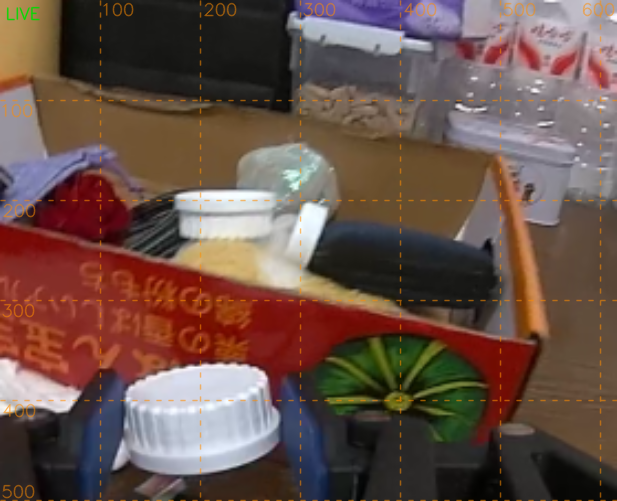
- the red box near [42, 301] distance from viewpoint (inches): 9
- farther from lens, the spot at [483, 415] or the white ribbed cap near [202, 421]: spot at [483, 415]
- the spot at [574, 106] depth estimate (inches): 22
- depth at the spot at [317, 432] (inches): 4
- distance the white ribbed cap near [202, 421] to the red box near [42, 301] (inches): 5
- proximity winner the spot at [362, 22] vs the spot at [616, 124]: spot at [362, 22]
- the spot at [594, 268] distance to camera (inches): 18
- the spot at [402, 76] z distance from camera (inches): 19
